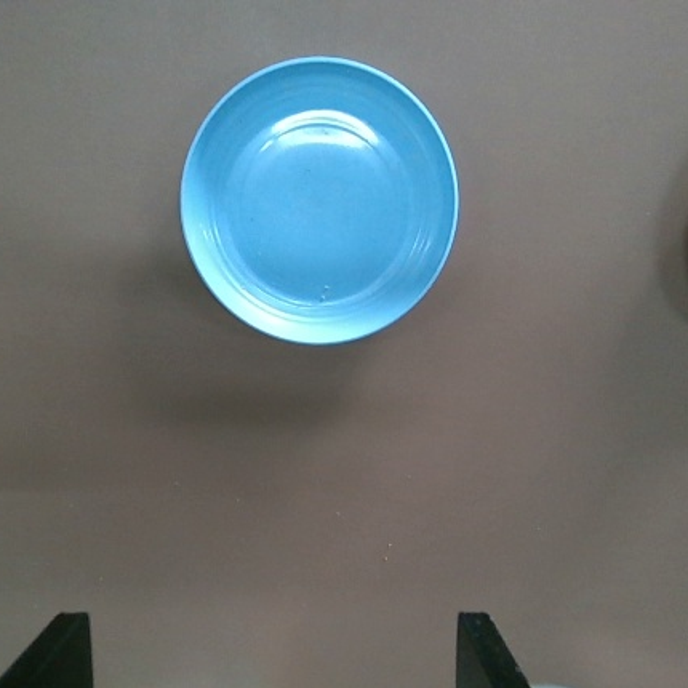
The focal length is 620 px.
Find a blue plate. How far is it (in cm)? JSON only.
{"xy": [322, 196], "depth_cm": 45.8}
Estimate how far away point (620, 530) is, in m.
0.598
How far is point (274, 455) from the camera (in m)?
0.543
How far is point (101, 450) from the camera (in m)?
0.529
